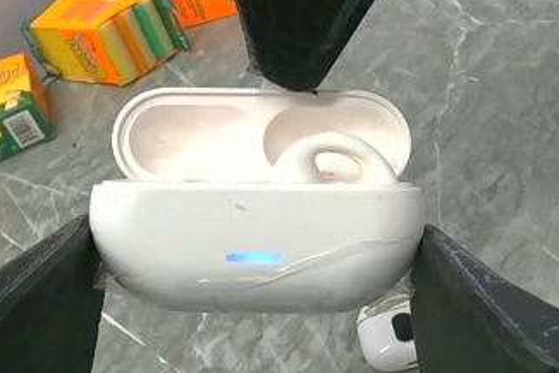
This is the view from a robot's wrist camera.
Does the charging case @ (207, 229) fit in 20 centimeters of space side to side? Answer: yes
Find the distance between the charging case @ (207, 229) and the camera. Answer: About 127 millimeters from the camera.
